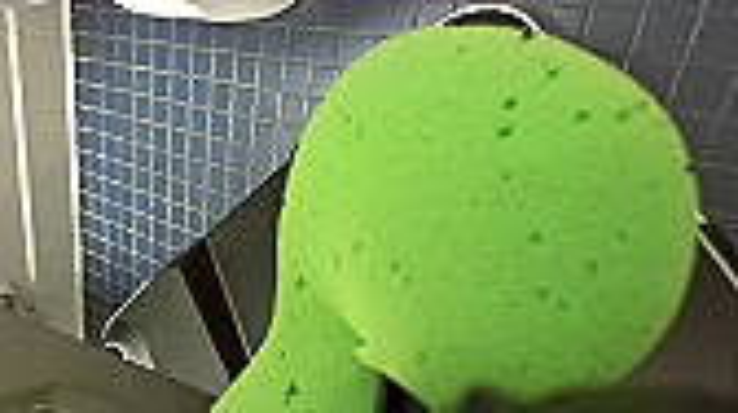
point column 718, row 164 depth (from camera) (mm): 423
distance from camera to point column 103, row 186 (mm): 920
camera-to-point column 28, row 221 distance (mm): 900
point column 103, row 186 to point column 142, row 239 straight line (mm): 171
